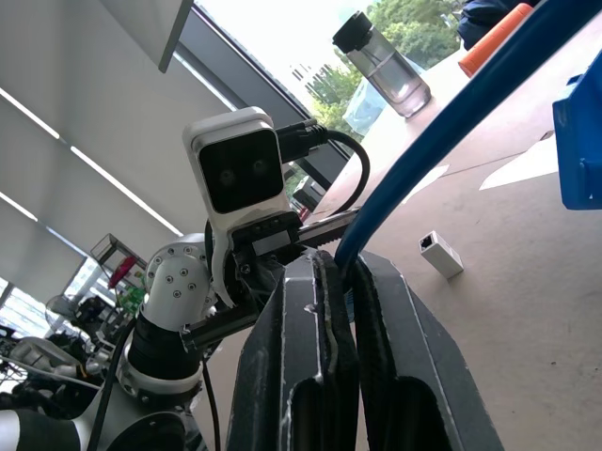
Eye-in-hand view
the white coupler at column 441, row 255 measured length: 1.6 inches.
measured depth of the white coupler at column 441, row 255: 11.6 inches.
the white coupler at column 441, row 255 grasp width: 0.8 inches.
